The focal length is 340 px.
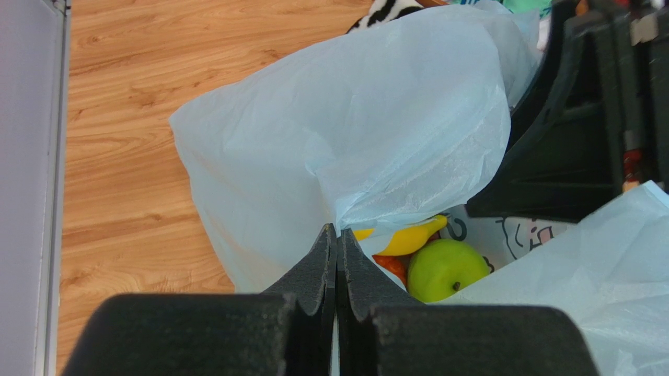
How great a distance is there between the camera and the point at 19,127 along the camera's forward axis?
455 mm

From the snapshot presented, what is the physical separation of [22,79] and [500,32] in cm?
61.9

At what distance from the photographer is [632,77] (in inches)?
5.17

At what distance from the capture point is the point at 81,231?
401mm

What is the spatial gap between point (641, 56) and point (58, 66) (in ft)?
2.316

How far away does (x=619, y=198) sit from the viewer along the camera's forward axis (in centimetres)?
14.7

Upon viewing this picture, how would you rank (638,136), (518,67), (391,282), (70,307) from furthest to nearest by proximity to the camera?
1. (70,307)
2. (518,67)
3. (638,136)
4. (391,282)

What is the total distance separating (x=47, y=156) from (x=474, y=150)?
1.915 feet

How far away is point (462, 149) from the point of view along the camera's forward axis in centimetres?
16.4

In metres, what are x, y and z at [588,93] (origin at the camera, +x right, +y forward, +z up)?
(0.109, 0.146, 0.042)

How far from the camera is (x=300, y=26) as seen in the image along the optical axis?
496mm

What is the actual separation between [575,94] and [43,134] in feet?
2.094

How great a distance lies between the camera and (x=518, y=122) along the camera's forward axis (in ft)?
0.602

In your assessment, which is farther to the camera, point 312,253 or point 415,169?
point 415,169

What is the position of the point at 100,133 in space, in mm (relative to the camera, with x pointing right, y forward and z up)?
(-316, 444, 76)

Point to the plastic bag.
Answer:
(353, 133)

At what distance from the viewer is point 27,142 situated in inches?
18.20

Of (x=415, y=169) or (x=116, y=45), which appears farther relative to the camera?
(x=116, y=45)
